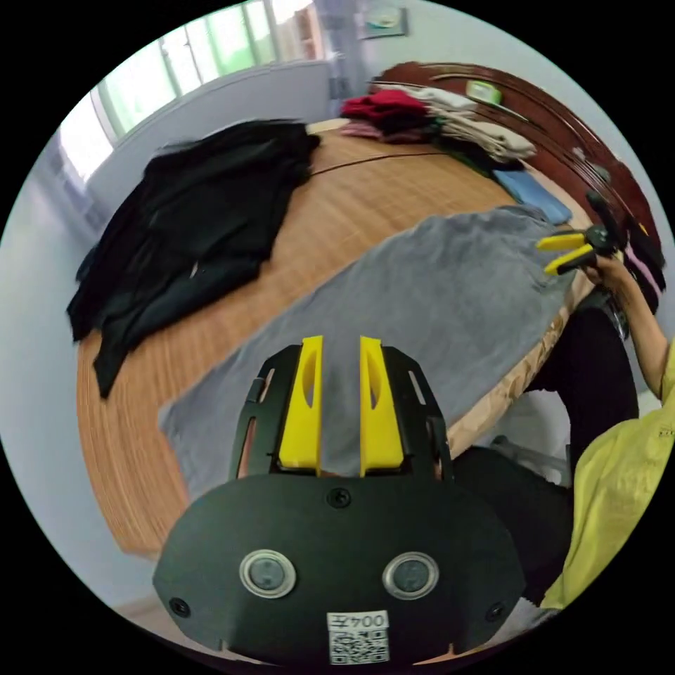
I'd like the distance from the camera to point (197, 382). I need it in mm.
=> 404
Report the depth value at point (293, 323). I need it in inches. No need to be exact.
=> 17
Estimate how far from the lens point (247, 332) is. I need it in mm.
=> 463
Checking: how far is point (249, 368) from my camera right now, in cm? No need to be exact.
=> 41
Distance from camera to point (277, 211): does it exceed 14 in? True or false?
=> True.
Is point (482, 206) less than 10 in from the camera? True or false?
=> False.
